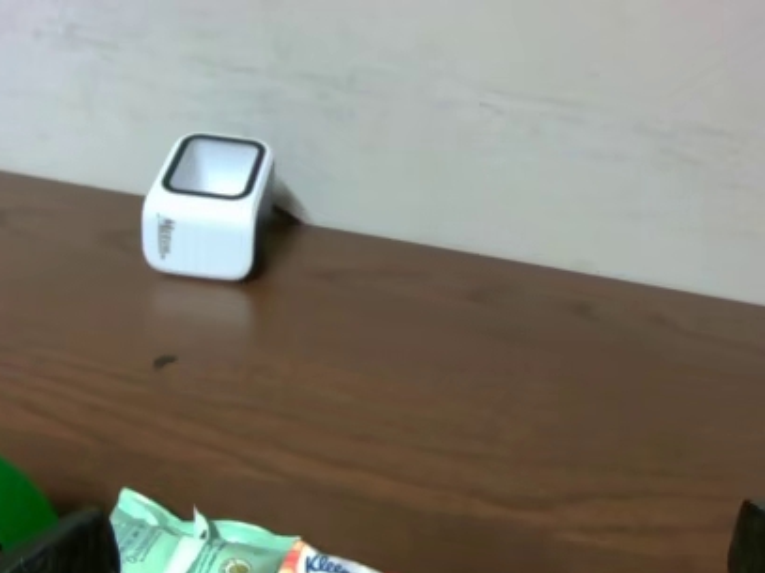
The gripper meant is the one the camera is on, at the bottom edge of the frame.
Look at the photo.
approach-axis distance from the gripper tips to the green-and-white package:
10 centimeters
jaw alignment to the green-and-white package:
Left 8 centimeters, down 11 centimeters
